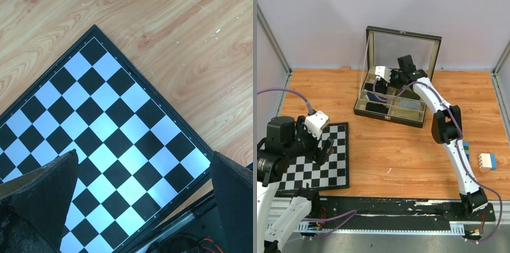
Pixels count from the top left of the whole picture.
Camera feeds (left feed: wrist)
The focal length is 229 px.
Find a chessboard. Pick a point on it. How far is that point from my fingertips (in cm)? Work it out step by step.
Where the fingertips would meet: at (144, 155), depth: about 14.9 cm
Chessboard: at (98, 121), depth: about 37.7 cm
Ahead = object depth - fingertip depth = 37.7 - 14.9 = 22.8 cm
Right of the fingertips: about -7.7 cm
Down from the fingertips: about -2.9 cm
Distance = sqrt(ahead^2 + right^2 + down^2) = sqrt(22.8^2 + (-7.7)^2 + (-2.9)^2) = 24.2 cm
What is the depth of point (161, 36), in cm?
39.1
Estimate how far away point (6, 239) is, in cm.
7.1
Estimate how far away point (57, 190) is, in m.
0.11
